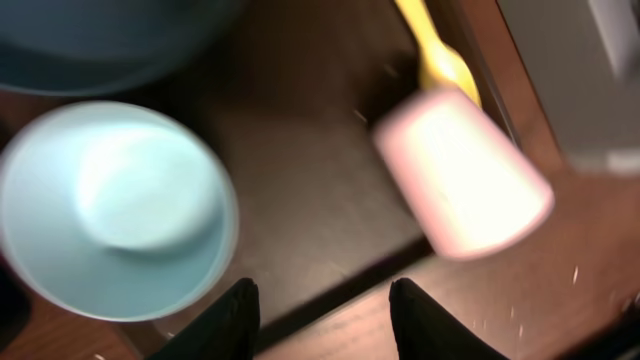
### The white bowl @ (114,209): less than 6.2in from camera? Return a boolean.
False

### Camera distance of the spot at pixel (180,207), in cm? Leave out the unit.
21.3

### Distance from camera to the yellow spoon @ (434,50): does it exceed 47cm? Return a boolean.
False

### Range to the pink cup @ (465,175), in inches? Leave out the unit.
6.8

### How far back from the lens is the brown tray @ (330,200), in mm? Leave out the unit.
227

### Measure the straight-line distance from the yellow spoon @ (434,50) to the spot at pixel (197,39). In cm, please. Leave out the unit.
14.8

